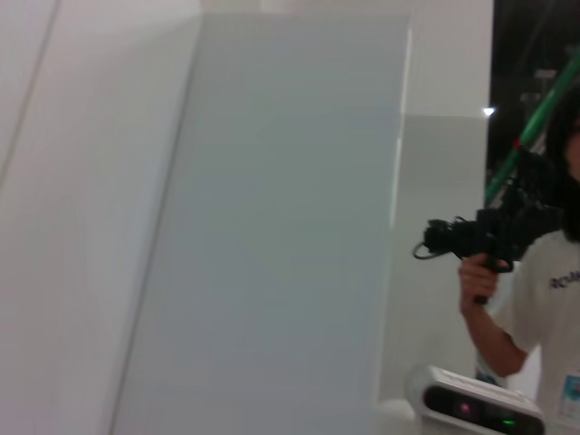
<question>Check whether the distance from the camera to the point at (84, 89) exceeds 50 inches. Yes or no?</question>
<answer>No</answer>
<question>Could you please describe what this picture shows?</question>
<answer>A person in a white shirt, partly cut off at the right edge, holds up a black handheld device beside large plain white panels, with a white device with a dark front below.</answer>
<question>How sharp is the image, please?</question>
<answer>Somewhat blurry and soft.</answer>
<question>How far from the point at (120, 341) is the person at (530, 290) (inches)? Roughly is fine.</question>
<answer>Around 34 inches</answer>
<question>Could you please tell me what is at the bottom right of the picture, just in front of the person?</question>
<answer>It is a white, rounded device with a dark front panel showing small pink and green lights.</answer>
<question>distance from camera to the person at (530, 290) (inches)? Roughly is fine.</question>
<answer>Around 47 inches</answer>
